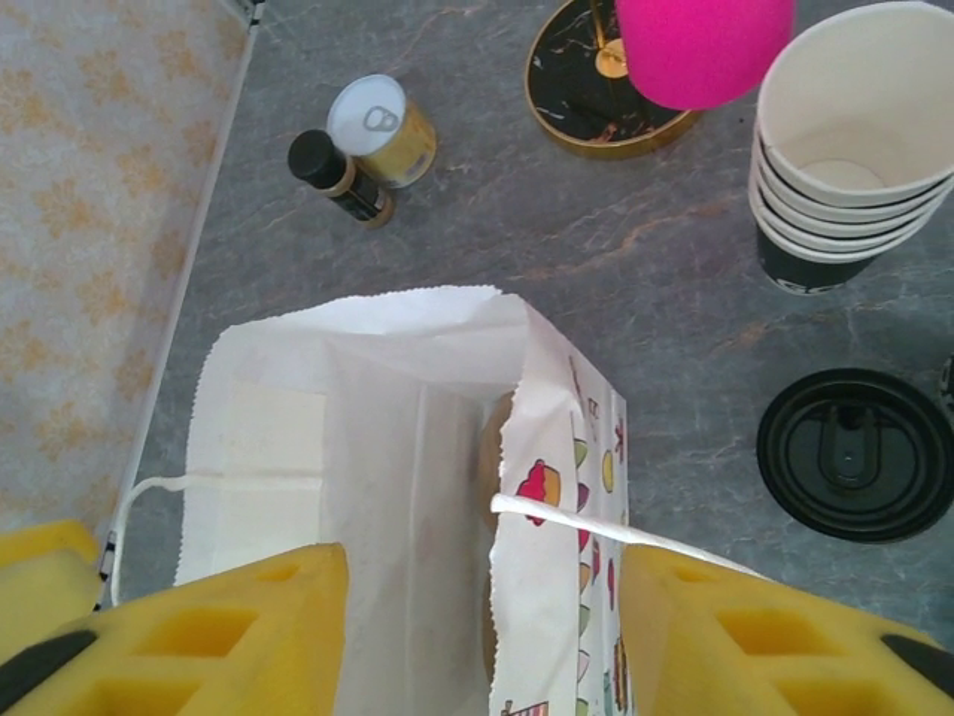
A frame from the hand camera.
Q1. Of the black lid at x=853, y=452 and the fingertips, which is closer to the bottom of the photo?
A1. The fingertips are closer to the bottom edge than the black lid at x=853, y=452.

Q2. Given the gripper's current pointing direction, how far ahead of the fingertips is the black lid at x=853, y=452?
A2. Something like 19.0 centimeters.

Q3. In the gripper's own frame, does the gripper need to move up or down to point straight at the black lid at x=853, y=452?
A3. It's down.

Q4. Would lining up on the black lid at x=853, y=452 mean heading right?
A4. Yep.

